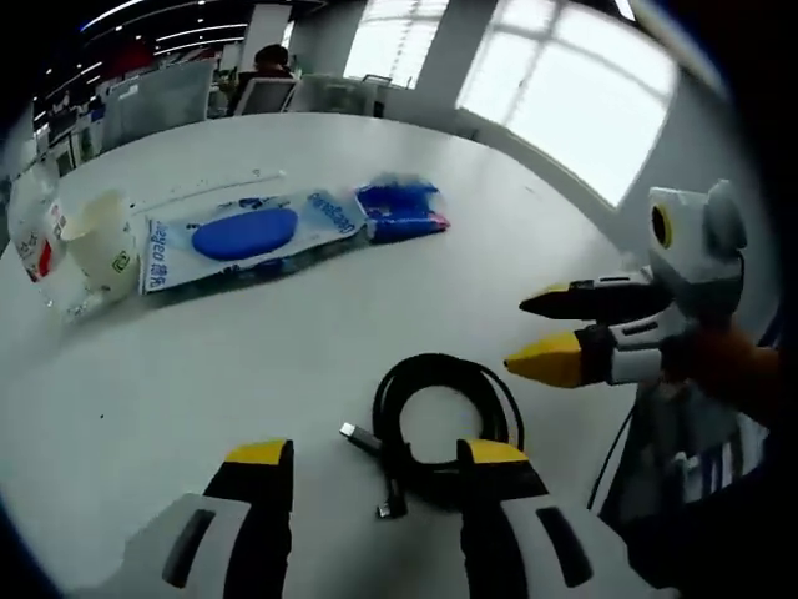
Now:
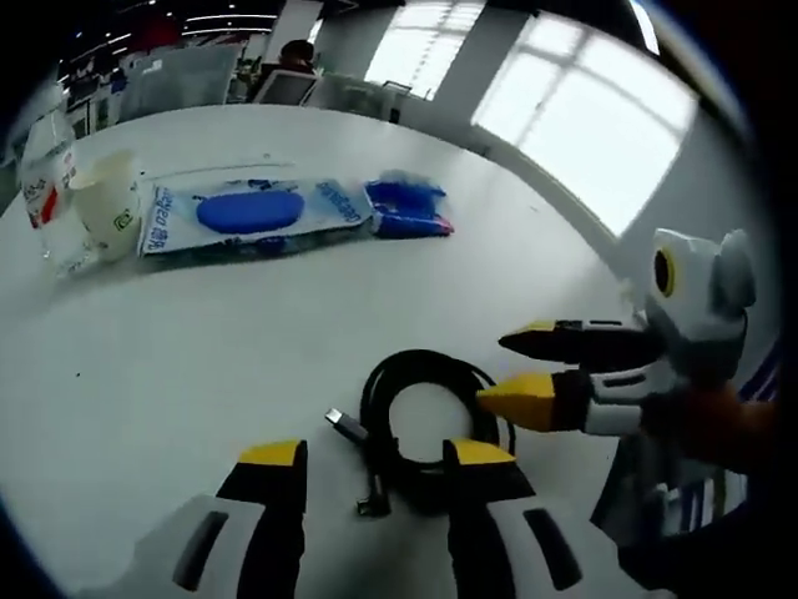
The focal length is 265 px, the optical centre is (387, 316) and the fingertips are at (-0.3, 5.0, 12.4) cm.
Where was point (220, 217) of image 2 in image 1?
[216, 245]
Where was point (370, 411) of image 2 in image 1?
[382, 418]
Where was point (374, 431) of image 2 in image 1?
[387, 439]
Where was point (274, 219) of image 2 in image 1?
[270, 239]
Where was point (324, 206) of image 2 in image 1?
[318, 218]
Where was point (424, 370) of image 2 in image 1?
[433, 373]
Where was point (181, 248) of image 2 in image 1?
[182, 283]
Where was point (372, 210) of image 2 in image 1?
[365, 217]
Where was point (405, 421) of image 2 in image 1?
[417, 426]
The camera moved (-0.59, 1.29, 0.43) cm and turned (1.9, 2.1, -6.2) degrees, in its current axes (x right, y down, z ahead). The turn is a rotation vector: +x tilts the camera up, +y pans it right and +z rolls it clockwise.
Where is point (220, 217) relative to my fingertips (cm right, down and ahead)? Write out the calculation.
Same point in image 1: (216, 245)
Lens distortion: too large to triangulate
Estimated depth: about 19.1 cm
Right of the camera: about -15.1 cm
Down from the camera: about -8.9 cm
Offset = (right, down, depth) - fingertips = (-15.1, -8.9, 19.1) - (-0.3, 5.0, 12.4) = (-14.8, -13.9, 6.7) cm
If I closed now, would that point be between the fingertips? no
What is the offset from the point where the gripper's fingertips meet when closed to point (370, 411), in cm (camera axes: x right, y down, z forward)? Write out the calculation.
Same point in image 1: (382, 418)
Lens distortion: too large to triangulate
Estimated depth: about 14.6 cm
Right of the camera: about -1.0 cm
Down from the camera: about 5.4 cm
Offset = (right, down, depth) - fingertips = (-1.0, 5.4, 14.6) - (-0.3, 5.0, 12.4) = (-0.7, 0.4, 2.2) cm
If I closed now, would that point be between the fingertips? no
